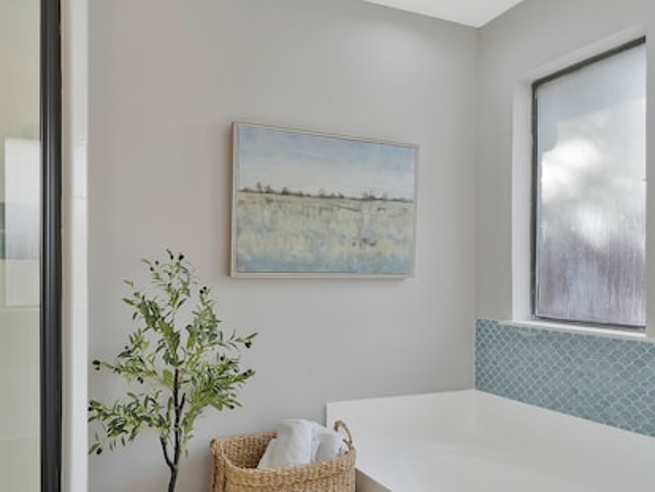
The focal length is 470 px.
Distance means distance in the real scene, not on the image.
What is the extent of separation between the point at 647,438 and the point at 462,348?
35.7 inches

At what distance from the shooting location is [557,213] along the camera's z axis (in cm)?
256

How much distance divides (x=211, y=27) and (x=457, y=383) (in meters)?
2.21

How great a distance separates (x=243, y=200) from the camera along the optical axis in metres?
2.07

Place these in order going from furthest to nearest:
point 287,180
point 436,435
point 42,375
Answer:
point 436,435 → point 287,180 → point 42,375

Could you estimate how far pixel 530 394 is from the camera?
247cm

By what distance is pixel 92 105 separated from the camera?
1.82 meters

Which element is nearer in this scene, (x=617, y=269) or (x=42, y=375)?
(x=42, y=375)

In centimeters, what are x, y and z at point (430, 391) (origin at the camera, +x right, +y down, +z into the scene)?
(54, 79, 261)

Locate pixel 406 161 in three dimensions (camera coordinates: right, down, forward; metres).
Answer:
(0.39, -0.43, 2.53)

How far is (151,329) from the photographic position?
1840mm

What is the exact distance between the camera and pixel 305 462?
1828mm

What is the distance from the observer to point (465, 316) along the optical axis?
9.05 feet

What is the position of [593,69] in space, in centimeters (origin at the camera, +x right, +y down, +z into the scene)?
(120, -81, 243)

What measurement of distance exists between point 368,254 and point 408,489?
105 centimetres

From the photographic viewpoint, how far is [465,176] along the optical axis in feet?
9.13

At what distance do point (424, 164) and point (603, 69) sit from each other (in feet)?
2.78

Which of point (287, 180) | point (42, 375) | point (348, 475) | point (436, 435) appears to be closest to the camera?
point (42, 375)

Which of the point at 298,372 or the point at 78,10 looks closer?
the point at 78,10

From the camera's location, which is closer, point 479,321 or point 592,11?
point 592,11

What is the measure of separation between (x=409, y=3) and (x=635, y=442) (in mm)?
2218

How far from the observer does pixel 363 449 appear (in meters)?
2.24

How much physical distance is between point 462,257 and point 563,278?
0.49 m
